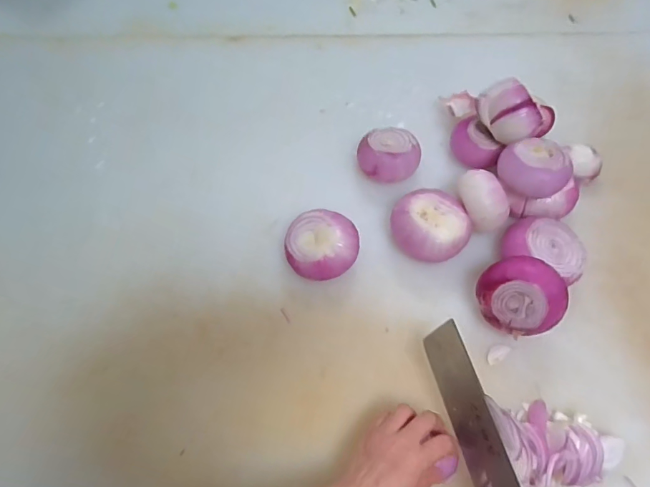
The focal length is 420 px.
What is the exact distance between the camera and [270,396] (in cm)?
49.6

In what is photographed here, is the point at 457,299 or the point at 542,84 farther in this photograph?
the point at 542,84

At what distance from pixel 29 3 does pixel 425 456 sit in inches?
39.82

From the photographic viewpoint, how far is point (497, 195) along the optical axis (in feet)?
1.776

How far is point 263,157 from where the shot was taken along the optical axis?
65.3cm

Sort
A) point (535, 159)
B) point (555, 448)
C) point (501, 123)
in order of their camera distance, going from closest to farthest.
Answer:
point (555, 448) < point (535, 159) < point (501, 123)

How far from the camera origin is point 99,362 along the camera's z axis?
50.8 centimetres

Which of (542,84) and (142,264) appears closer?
(142,264)

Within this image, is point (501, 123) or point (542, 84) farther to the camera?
point (542, 84)

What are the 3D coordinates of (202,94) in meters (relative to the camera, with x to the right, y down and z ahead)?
(-0.207, -0.251, 0.715)

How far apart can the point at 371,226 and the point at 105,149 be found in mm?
427

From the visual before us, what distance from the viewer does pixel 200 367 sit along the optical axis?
50.4 centimetres

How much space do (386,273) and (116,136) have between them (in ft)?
1.541

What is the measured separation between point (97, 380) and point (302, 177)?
1.225 feet

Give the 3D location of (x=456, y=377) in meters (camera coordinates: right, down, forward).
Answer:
(0.130, 0.132, 0.421)

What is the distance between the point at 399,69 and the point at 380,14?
145mm

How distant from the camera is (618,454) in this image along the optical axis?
44.9 centimetres

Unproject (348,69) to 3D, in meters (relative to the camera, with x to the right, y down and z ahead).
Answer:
(0.041, -0.303, 0.742)

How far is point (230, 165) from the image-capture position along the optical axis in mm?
639

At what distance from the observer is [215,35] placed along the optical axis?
80.0 centimetres

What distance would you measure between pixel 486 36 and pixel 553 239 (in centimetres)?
43.2

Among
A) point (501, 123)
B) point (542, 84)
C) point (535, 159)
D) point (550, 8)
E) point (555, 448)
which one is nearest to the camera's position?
point (555, 448)

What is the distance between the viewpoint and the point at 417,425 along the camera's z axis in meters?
0.411
